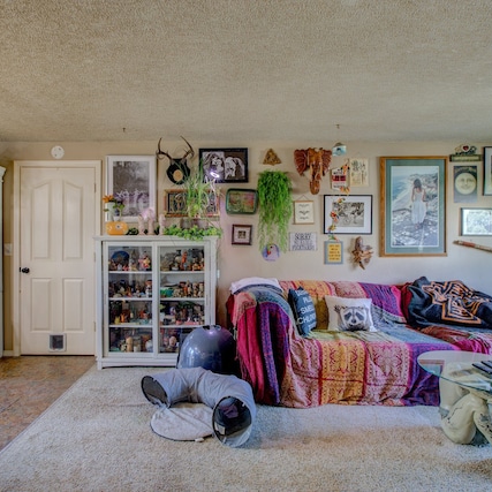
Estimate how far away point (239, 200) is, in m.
3.60
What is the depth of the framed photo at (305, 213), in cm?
362.5
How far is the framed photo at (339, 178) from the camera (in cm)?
360.4
